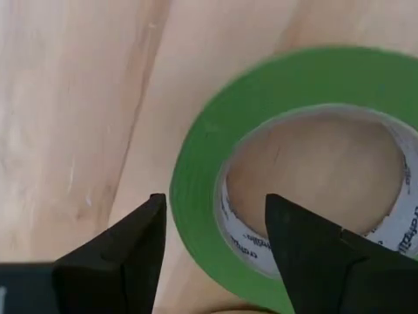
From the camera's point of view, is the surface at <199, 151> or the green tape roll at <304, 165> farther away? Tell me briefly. The green tape roll at <304, 165>, by depth.
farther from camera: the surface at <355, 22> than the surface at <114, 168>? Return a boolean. False
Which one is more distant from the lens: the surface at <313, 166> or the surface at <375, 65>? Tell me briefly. Probably the surface at <313, 166>.
